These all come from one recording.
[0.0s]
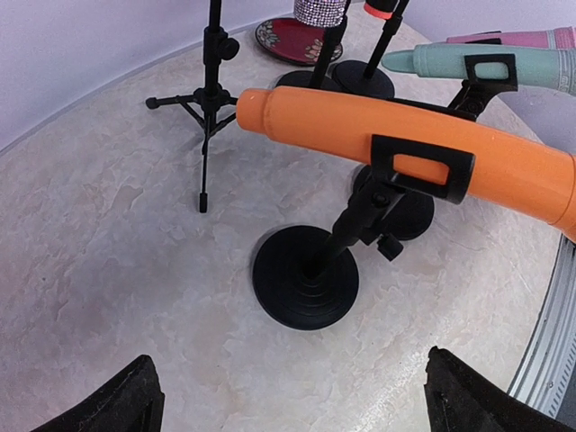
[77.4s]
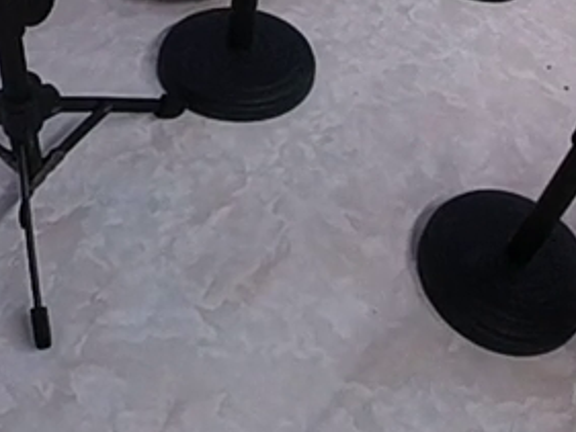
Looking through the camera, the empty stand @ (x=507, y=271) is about 0.408 metres away.
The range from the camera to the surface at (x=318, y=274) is 0.409 metres.
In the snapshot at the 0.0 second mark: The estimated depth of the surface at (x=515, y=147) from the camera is 0.108 metres.
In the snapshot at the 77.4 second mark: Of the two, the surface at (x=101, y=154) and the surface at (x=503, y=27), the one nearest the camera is the surface at (x=101, y=154).
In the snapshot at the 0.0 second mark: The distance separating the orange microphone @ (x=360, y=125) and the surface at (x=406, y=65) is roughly 0.170 metres.
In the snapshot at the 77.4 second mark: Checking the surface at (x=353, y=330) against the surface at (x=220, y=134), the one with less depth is the surface at (x=353, y=330).
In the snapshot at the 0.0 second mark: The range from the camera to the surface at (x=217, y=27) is 0.250 metres.
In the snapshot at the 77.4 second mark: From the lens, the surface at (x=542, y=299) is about 0.401 metres away.
